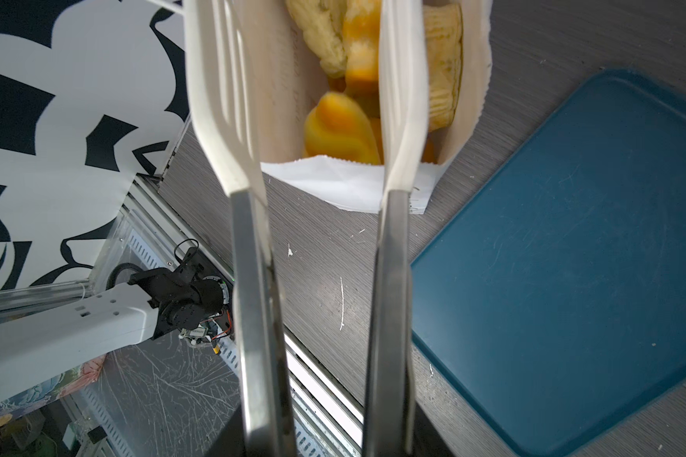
the blue tray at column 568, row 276 side relative to gripper (left/right) ... Right.
the blue tray along-axis offset from the fingertips ... 0.188 metres.
